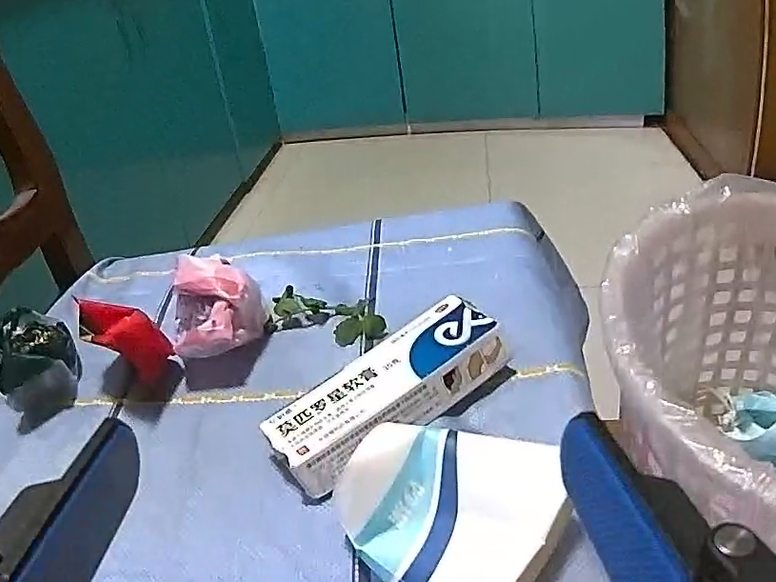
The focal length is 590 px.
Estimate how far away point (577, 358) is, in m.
0.32
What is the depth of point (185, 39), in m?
1.28
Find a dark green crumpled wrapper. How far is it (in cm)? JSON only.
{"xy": [32, 353], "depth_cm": 34.9}
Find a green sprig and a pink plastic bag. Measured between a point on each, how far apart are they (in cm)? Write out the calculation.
Green sprig: at (360, 324), depth ≈ 37.0 cm
Pink plastic bag: at (216, 304), depth ≈ 35.5 cm
Difference in the image plane ≈ 9.0 cm
Depth difference = 37.0 - 35.5 = 1.5 cm
Distance = sqrt(difference in the image plane^2 + depth difference^2) = sqrt(9.0^2 + 1.5^2) = 9.1 cm
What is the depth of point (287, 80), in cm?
181.0
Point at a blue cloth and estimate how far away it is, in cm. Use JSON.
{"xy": [221, 561], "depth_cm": 24.6}
